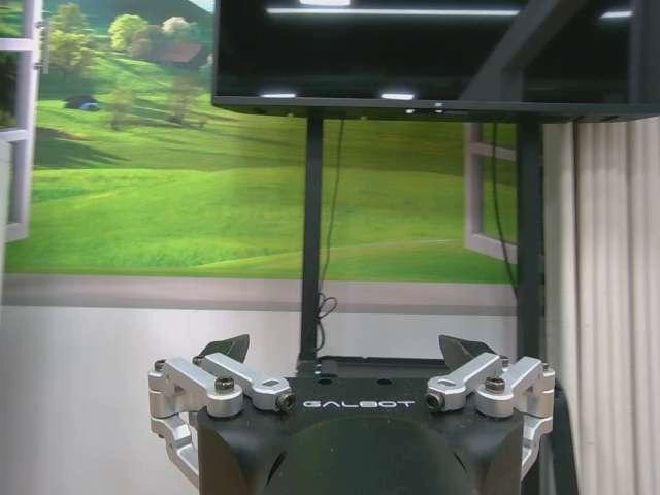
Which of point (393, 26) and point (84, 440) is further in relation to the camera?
point (84, 440)

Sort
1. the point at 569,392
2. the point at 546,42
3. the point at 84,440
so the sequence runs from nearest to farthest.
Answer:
1. the point at 546,42
2. the point at 569,392
3. the point at 84,440

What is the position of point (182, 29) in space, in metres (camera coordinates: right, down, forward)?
(-0.391, -0.610, 1.099)

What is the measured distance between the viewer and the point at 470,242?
3.571 ft

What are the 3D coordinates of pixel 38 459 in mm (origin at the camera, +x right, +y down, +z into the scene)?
(-739, 539, 1036)

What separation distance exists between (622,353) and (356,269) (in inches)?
25.91

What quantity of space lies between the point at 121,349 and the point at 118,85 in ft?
2.33

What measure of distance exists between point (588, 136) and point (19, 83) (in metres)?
1.48

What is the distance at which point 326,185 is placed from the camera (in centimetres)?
108.6

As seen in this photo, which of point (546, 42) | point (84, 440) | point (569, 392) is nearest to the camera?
point (546, 42)

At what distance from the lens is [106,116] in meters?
1.08

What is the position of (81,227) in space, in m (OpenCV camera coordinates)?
(-0.644, -0.063, 1.064)

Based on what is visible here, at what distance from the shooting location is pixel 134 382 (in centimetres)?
105.0

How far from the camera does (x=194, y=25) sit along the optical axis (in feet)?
3.61

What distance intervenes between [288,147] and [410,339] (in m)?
0.61

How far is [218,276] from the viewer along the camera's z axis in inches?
42.01

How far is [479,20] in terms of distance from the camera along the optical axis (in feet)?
2.82

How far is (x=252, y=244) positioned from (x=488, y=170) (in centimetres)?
67.3

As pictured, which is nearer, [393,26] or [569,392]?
[393,26]

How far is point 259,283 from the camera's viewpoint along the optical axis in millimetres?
1069

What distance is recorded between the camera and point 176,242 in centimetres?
106.9

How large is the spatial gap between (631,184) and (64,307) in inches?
57.67
